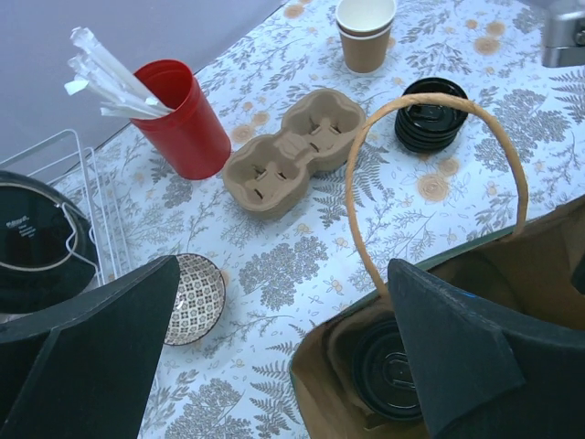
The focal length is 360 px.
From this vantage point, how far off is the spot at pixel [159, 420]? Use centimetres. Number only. 45.9
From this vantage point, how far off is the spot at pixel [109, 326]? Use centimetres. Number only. 9.4
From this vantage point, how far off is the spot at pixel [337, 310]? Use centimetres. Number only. 47.1
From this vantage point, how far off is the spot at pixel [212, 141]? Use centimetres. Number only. 53.7
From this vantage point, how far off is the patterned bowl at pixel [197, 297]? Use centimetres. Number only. 49.3
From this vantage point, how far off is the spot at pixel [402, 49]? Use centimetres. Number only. 61.3
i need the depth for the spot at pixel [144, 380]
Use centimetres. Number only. 11.7
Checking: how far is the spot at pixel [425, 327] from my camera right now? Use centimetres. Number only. 11.1
